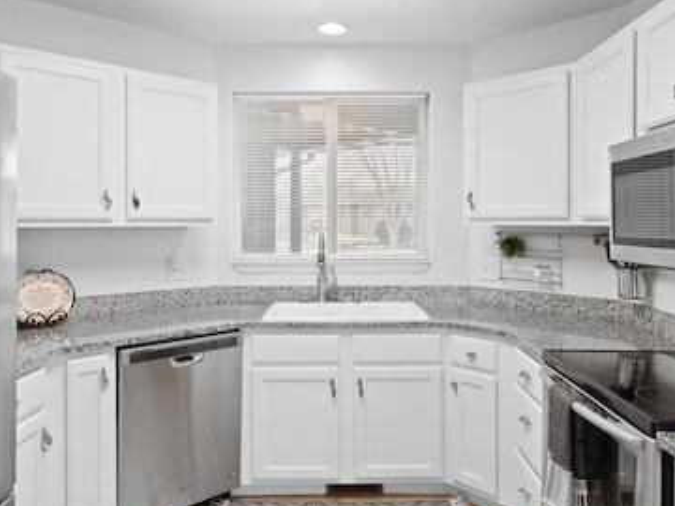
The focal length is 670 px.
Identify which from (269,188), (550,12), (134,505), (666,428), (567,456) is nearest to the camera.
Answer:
(666,428)

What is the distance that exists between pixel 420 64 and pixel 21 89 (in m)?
2.14

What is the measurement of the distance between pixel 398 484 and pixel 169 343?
1320 mm

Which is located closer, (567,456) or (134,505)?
(567,456)

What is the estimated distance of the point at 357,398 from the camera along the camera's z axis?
3.16 metres

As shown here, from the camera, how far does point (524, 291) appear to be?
3.59 metres

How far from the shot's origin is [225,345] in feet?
10.2

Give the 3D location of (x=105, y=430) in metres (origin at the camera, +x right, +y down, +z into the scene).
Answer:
(-0.93, 0.72, 2.67)

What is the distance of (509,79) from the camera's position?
10.7ft

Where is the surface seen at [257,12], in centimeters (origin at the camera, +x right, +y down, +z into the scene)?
(-39, -116, 335)

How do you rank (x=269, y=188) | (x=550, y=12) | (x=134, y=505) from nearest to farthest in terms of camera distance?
(x=134, y=505) → (x=550, y=12) → (x=269, y=188)

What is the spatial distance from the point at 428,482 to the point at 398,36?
235cm

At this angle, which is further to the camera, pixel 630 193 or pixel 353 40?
pixel 353 40

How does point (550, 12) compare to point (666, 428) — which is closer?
point (666, 428)

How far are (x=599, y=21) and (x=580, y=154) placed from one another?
0.85 meters

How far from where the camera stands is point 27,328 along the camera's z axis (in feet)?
9.35

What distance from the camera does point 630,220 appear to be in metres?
2.24

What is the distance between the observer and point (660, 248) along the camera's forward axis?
203cm

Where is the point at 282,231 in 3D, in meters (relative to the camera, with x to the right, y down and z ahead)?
(-0.32, -0.12, 3.97)

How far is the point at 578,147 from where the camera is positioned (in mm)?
2941

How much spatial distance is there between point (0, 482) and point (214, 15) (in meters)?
2.56

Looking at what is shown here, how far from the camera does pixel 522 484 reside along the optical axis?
272cm

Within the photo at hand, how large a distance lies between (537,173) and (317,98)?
1438 millimetres
